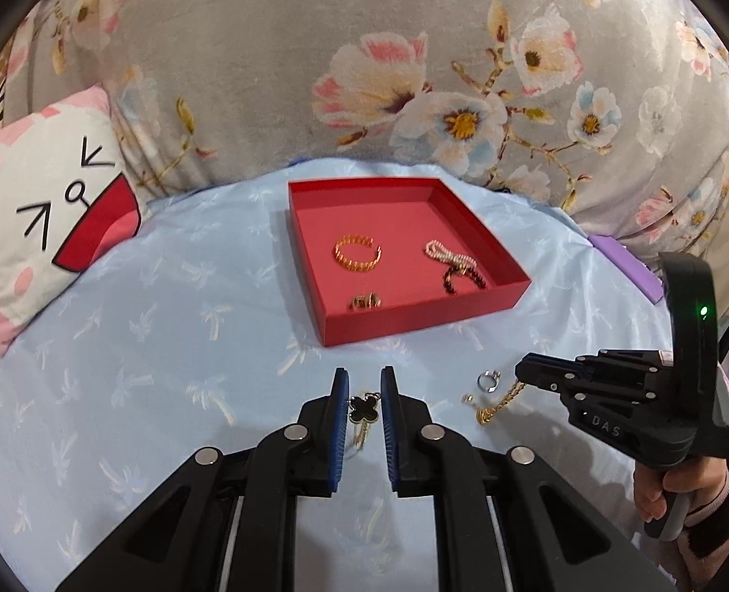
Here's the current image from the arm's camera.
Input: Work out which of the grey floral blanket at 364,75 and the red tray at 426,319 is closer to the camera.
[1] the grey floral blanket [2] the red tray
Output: 2
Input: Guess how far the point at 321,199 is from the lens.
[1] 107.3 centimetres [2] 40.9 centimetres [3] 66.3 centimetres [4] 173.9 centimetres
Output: 2
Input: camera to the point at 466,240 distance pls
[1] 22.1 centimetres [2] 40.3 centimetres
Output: 2
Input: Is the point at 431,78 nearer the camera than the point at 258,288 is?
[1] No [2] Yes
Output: 1
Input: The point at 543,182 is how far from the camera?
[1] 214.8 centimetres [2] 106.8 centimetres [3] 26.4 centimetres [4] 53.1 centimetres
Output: 4
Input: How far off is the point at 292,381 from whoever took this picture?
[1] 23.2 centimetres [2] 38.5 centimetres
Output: 1
